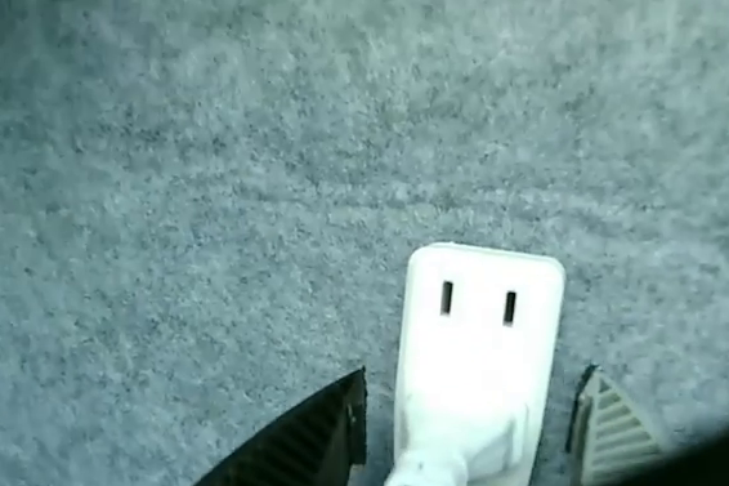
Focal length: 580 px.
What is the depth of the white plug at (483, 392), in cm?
11.7
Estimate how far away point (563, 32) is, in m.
0.108
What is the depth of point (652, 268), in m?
0.110
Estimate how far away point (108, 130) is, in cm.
14.0
